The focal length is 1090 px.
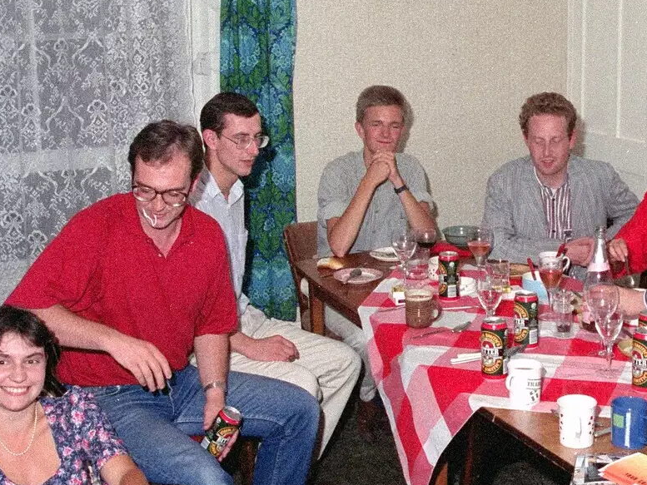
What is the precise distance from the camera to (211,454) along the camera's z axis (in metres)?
2.76

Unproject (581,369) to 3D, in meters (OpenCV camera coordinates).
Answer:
(0.63, 0.31, 2.63)

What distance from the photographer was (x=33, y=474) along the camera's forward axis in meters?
2.34

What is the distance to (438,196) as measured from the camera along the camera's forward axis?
199 inches

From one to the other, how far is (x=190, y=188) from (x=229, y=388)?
0.61m

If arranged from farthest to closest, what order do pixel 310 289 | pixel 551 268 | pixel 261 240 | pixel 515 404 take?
pixel 261 240, pixel 310 289, pixel 551 268, pixel 515 404

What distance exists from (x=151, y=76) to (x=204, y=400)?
1.75 metres

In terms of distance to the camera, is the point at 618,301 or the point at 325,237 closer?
the point at 618,301

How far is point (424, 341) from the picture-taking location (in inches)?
115

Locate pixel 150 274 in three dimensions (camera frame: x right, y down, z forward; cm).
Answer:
(-47, 9, 299)

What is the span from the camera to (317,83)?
15.6 feet

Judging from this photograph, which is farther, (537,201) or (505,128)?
(505,128)

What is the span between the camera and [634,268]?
358 cm

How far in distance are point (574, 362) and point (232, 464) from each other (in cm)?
162

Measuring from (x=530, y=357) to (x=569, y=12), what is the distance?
112 inches

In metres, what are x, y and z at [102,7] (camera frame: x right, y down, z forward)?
(-0.86, -0.92, 4.28)

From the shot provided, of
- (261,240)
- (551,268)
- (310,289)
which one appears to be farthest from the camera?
(261,240)

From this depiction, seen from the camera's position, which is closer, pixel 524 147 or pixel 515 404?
pixel 515 404

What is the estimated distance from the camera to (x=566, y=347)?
2806 millimetres

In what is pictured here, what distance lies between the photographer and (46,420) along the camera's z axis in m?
2.41

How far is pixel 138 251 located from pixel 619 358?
1.29m

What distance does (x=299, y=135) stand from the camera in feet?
15.6

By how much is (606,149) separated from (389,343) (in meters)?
2.47
